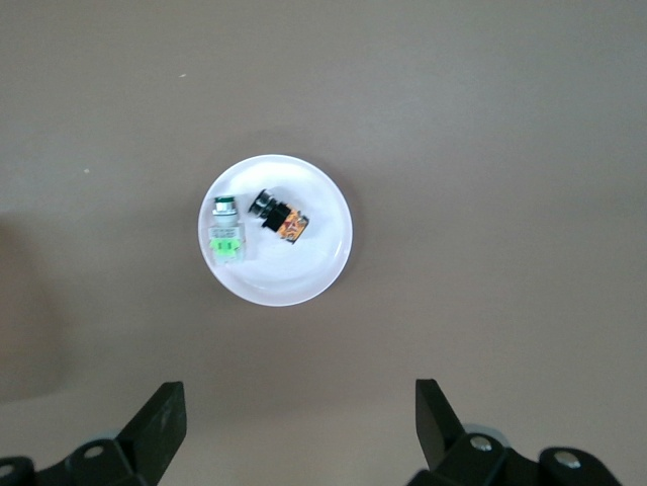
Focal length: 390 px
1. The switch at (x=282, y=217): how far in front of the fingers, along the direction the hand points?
302mm
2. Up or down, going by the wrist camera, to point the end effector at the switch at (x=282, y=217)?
up
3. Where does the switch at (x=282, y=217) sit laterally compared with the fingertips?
37mm left
